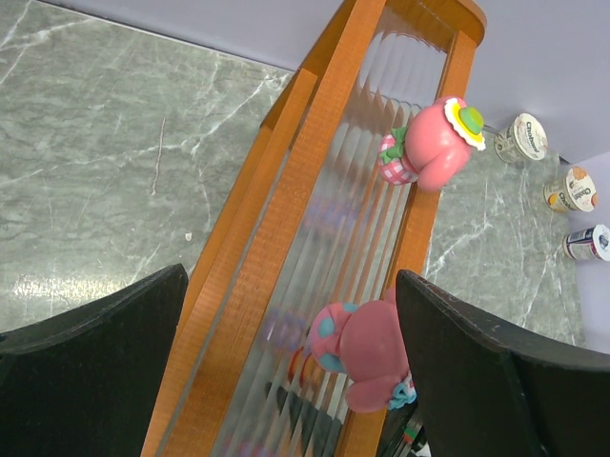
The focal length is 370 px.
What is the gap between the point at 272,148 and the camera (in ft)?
1.179

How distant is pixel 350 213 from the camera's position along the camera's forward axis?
0.770 feet

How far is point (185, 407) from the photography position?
0.167 meters

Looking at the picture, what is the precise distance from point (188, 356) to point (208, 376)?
0.133 meters

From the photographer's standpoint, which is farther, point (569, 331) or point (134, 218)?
point (569, 331)

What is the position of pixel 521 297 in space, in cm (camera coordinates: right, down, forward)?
(40.6, 12.4, 68.9)

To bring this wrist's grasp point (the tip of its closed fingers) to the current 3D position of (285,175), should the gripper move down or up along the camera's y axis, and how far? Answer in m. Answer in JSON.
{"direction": "up", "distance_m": 0.049}

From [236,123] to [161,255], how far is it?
0.211 m

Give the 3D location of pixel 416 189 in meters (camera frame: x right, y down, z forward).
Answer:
(0.075, -0.027, 0.246)

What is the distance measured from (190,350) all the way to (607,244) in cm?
81.4

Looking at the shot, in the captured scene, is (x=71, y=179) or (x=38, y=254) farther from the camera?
(x=71, y=179)

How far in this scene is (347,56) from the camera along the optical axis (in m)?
0.245

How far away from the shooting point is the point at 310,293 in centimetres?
21.4

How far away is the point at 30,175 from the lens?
0.410m

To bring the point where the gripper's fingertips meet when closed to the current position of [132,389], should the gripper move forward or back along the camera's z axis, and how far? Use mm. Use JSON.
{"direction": "back", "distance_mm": 44}

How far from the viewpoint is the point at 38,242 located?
401 millimetres

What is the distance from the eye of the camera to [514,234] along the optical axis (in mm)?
714

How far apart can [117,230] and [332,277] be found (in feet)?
1.043

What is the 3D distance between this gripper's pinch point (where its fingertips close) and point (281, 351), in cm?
6.9

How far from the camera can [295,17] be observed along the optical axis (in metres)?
0.502

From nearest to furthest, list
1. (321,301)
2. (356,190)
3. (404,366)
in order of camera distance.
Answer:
(404,366) < (321,301) < (356,190)

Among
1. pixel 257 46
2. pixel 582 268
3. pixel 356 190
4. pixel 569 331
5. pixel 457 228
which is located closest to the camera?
pixel 356 190

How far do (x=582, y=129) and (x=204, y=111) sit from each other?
2.367 feet

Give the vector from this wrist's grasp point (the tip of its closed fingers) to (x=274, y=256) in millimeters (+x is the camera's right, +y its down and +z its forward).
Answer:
(-10, -4, 47)

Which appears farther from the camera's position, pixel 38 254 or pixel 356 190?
pixel 38 254

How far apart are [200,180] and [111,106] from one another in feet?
0.460

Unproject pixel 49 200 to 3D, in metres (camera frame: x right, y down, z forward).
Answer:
(-0.285, -0.034, 0.413)
